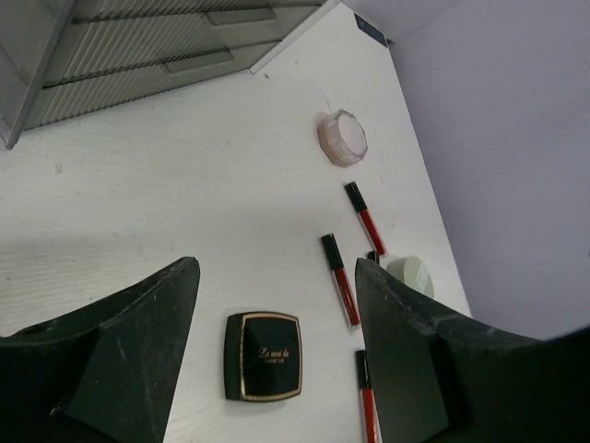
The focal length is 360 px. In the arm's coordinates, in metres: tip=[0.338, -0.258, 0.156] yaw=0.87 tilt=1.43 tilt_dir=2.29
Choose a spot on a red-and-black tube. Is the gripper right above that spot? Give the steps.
Red-and-black tube: at (328, 240)
Going straight down, the gripper lands at: (135, 318)
Error right in the picture ≈ 0.183 m
Error up in the picture ≈ 0.111 m
Picture right, in the arm's axes = (cos(yaw), sin(yaw)) = (cos(0.87), sin(0.87)) = (0.645, 0.764)
Picture up, in the arm's axes = (-sin(yaw), cos(yaw)) = (-0.764, 0.645)
Move = error right × picture right + error up × picture up = 0.183 × (0.645, 0.764) + 0.111 × (-0.764, 0.645) = (0.033, 0.211) m
Goal = tip + move = (0.338, -0.258) + (0.033, 0.211) = (0.371, -0.047) m
Distance to move = √(0.033² + 0.211²) = 0.214 m
Lined up (within 0.02 m)? 0.214 ≥ 0.02, so no
